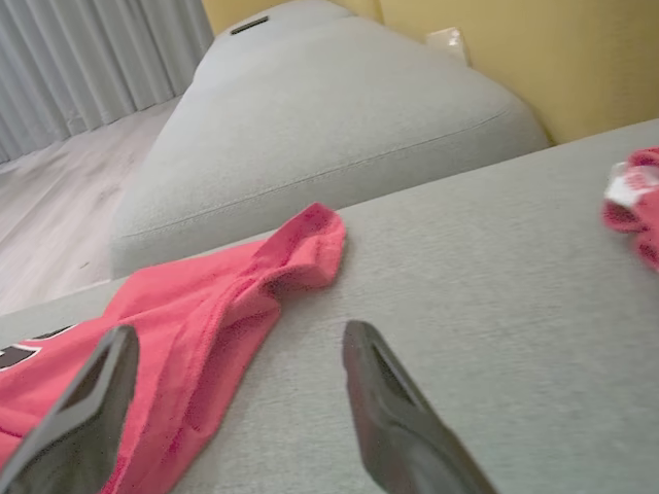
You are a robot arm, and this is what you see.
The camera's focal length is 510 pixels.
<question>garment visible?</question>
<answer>yes</answer>
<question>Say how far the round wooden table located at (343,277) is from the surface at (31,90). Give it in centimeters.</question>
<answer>not in this picture</answer>
